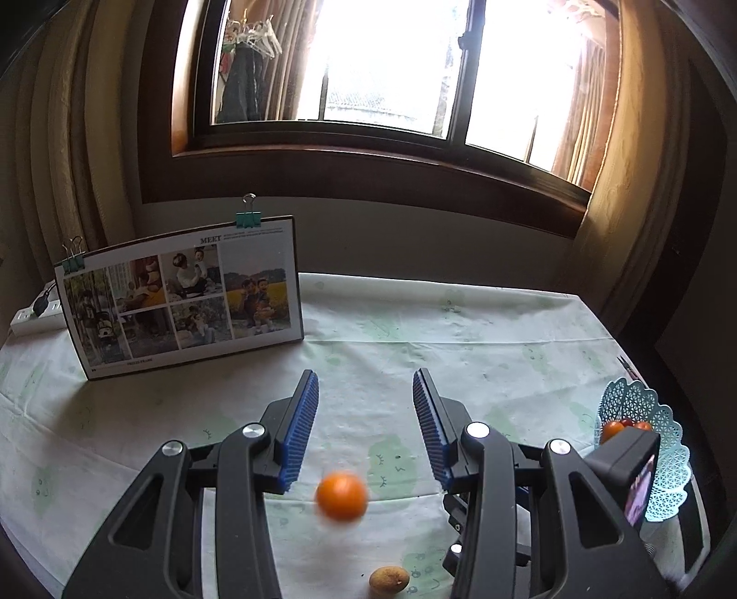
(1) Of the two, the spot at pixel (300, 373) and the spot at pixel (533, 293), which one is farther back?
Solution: The spot at pixel (533, 293).
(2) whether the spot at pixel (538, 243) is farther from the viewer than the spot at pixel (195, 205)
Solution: Yep.
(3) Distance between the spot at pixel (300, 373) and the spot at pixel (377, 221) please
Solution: 47.0 cm.
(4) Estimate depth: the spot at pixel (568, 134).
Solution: 65.0 cm.
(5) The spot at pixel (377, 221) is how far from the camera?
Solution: 66.1 cm.
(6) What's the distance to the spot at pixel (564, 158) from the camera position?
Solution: 70.7 cm.
